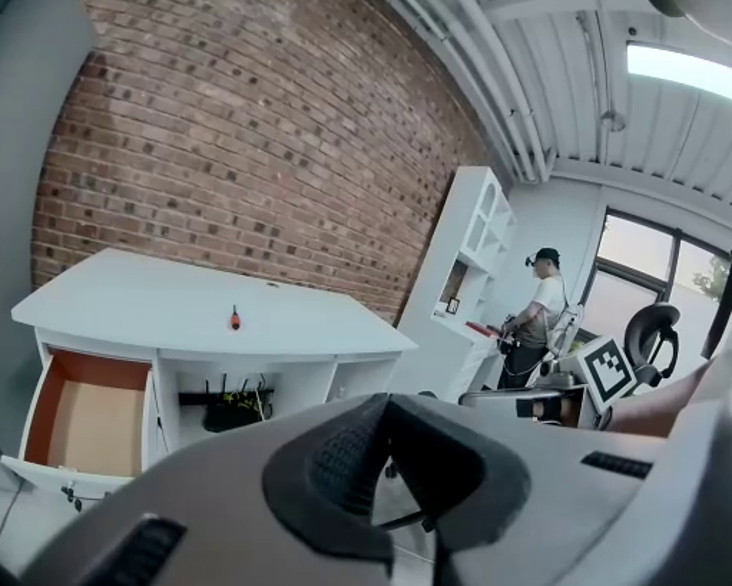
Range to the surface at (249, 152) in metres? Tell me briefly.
Close to 0.80 m.
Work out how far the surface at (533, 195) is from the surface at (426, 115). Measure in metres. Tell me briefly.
It comes to 1.86 m.
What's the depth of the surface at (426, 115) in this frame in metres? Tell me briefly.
1.21 m or so.
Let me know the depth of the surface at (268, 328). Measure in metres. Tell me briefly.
Around 0.61 m.
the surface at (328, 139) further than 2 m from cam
no
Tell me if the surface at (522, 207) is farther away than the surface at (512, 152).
yes
